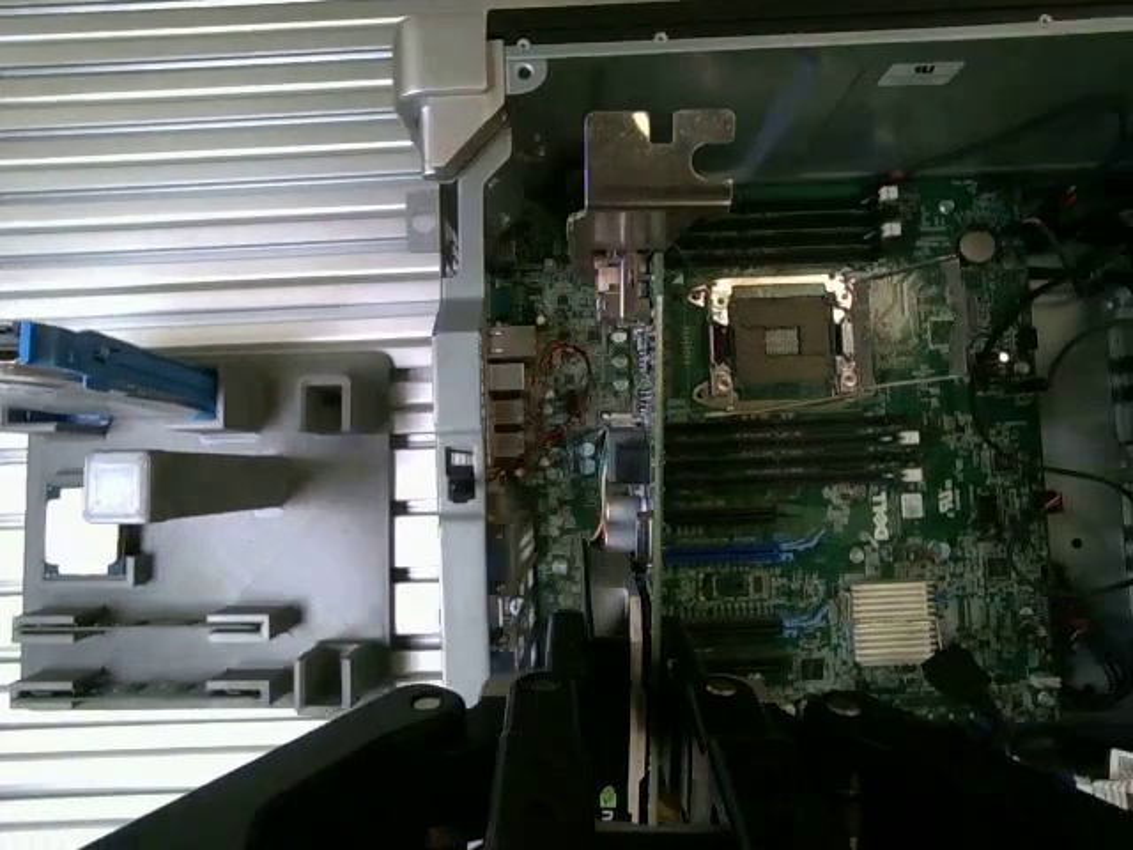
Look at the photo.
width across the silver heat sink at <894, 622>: 4 cm
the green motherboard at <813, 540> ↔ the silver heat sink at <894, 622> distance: 6 cm
